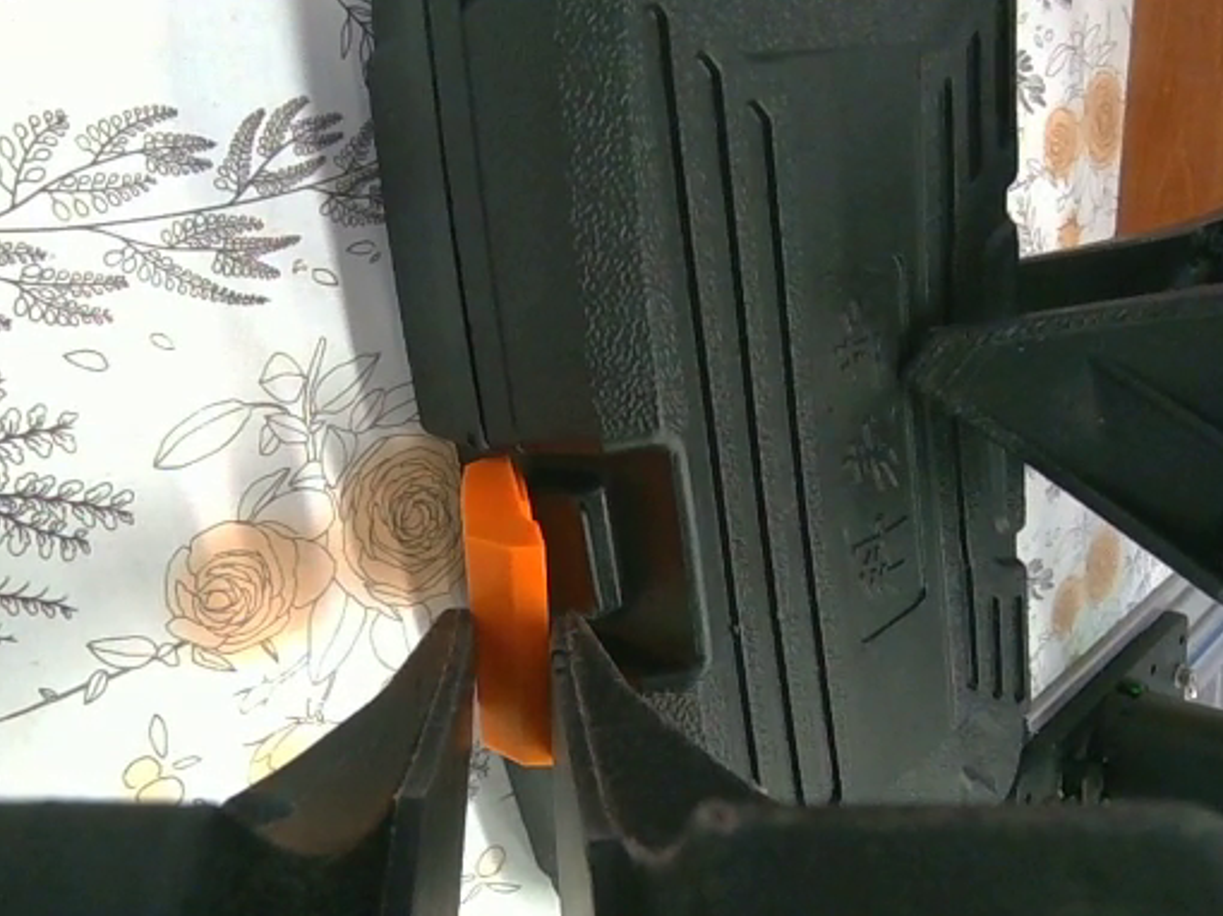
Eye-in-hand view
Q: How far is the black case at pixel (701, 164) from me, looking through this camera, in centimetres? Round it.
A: 15 centimetres
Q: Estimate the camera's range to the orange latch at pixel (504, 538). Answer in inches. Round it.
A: 6 inches
